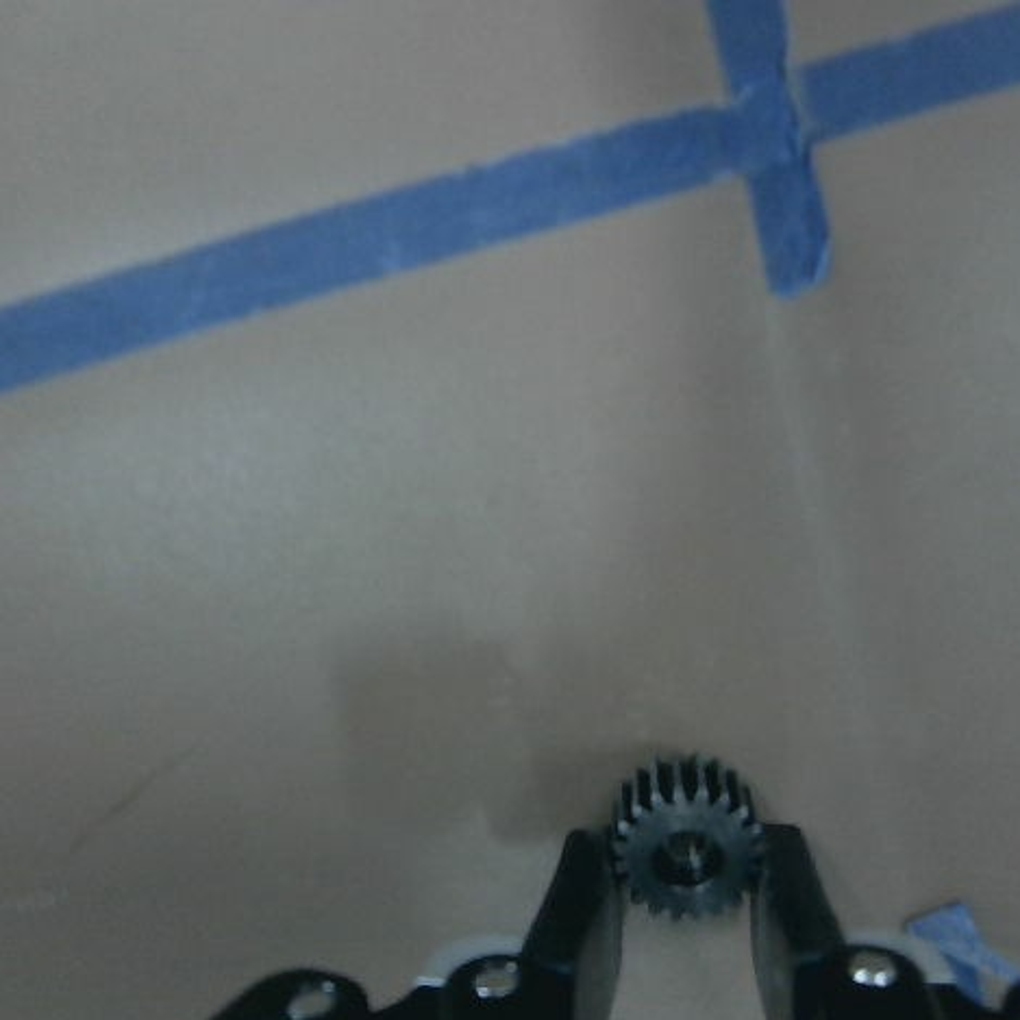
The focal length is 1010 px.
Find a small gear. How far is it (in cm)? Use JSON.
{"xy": [686, 836], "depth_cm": 14.9}
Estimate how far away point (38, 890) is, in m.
0.148
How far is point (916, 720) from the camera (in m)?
0.159
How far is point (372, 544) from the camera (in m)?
0.142
